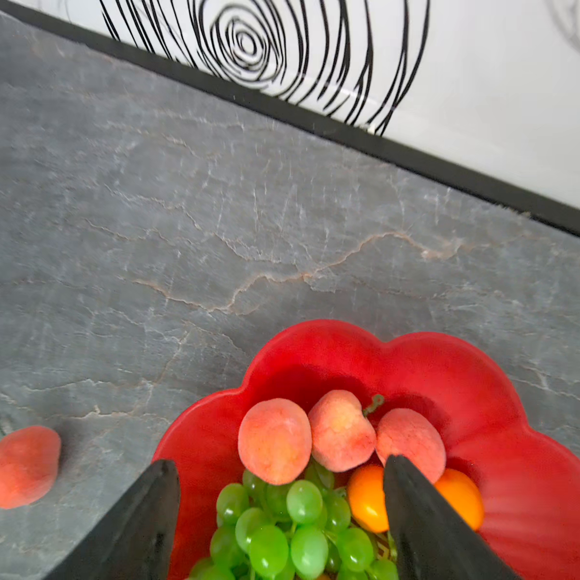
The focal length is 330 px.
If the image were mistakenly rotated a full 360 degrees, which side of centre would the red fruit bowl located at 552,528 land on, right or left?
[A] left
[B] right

B

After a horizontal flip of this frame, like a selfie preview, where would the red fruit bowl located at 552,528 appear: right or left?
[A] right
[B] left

B

